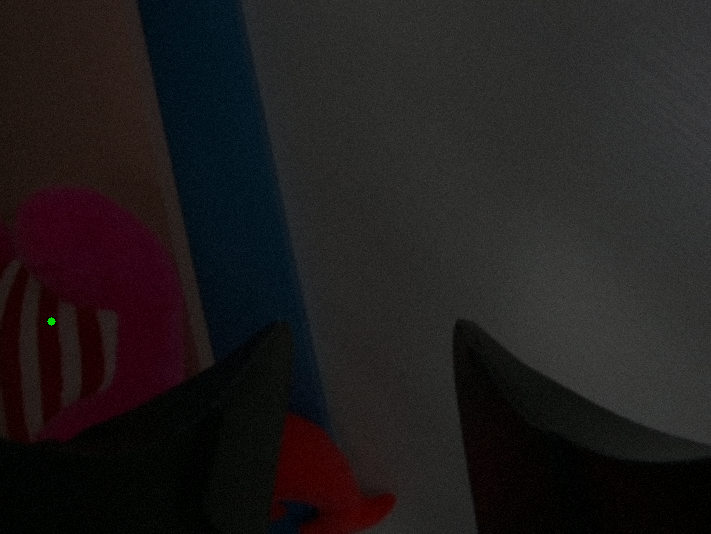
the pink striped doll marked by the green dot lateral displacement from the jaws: Left by 0.107 metres
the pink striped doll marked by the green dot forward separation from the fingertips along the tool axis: 0.016 metres
